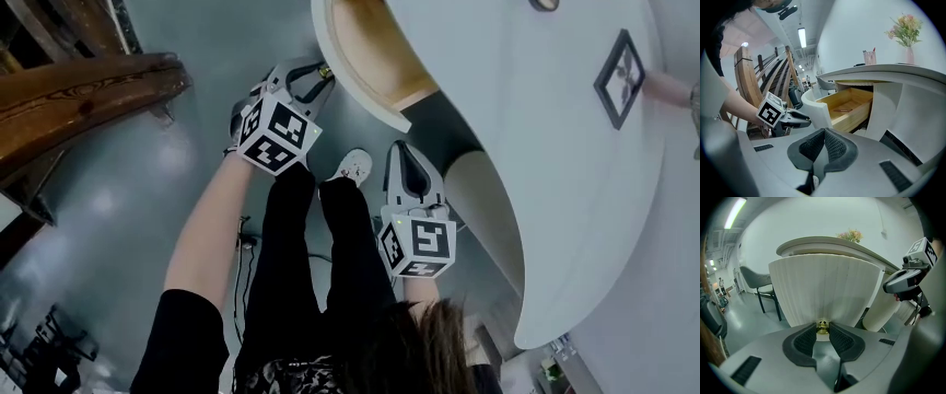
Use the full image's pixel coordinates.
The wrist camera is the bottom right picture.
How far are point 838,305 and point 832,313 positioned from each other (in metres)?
0.019

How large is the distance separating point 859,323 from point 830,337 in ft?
3.041

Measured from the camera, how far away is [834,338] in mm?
84

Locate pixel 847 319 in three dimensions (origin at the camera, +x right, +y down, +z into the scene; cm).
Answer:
(5.2, 5.3, 11.3)

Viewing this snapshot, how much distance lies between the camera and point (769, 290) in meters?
0.608

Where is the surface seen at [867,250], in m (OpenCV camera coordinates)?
(0.153, -0.151, 0.144)

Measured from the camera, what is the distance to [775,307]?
38.54 inches

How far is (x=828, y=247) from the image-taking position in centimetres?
13.1

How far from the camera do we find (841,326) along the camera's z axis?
8.2 cm

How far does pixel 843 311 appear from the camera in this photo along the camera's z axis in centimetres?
10.6

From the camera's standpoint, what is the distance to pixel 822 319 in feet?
0.349

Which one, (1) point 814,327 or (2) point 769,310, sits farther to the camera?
(2) point 769,310

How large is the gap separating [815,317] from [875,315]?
798mm

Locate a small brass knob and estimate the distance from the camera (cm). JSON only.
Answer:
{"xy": [822, 326], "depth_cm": 9.9}

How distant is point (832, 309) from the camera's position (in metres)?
0.102

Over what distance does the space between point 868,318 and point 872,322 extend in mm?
82

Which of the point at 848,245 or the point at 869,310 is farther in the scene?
the point at 869,310

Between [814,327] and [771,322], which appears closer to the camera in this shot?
[814,327]
